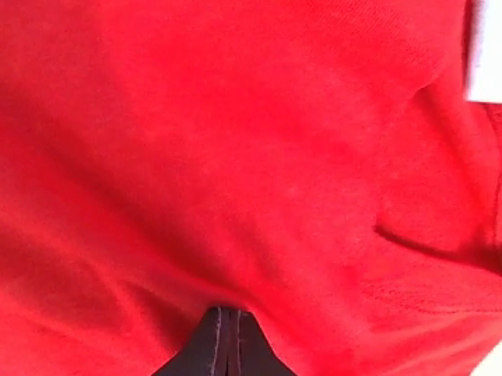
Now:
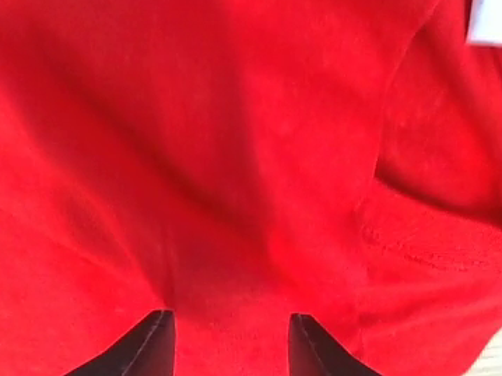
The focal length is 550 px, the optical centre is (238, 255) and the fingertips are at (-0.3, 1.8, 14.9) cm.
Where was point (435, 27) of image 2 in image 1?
[434, 86]
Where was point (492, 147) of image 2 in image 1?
[484, 197]
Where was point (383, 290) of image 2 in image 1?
[380, 337]
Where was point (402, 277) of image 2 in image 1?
[396, 324]
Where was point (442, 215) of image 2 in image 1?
[435, 263]
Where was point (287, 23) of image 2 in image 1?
[289, 87]
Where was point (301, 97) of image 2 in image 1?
[304, 160]
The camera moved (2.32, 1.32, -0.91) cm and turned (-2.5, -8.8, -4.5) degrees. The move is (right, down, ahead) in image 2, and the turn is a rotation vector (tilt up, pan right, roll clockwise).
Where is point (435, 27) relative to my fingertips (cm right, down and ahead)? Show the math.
In image 1: (434, 86)
Lens distortion: small
Without the rotation = (434, 86) rotated by (2.5, 8.8, 4.5) degrees = (555, 67)
Shift in x = 555 − 435 = 120 px
Pixels from centre = 555 − 238 = 317 px
Depth = (focal length × move right − pixels from centre × move ahead) / shift = (550 × 2.32 − 317 × (-0.91)) / 120 = (1276 − (-288.47)) / 120 = 1564.47 / 120 = 13.0 cm
Right of the camera = (x − centre x) × depth / focal length = (435 − 238) × 13.0 / 550 = 4.7 cm
Down from the camera = (y − centre y) × depth / focal length = (27 − 255) × 13.0 / 550 = -5.4 cm
Offset = (right, down, depth) − fingertips = (4.7, -5.4, 13.0) − (-0.3, 1.8, 14.9) = (5.0, -7.2, -1.9) cm
Between the fingers? no
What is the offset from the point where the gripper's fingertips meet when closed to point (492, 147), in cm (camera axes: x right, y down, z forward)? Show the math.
In image 1: (484, 197)
Lens distortion: small
Without the rotation = (484, 197) rotated by (2.5, 8.8, 4.5) degrees = (601, 191)
Shift in x = 601 − 492 = 109 px
Pixels from centre = 601 − 238 = 363 px
Depth = (focal length × move right − pixels from centre × move ahead) / shift = (550 × 2.32 − 363 × (-0.91)) / 109 = (1276 − (-330.33)) / 109 = 1606.33 / 109 = 14.7 cm
Right of the camera = (x − centre x) × depth / focal length = (492 − 238) × 14.7 / 550 = 6.8 cm
Down from the camera = (y − centre y) × depth / focal length = (147 − 255) × 14.7 / 550 = -2.9 cm
Offset = (right, down, depth) − fingertips = (6.8, -2.9, 14.7) − (-0.3, 1.8, 14.9) = (7.1, -4.7, -0.2) cm
Between the fingers? no
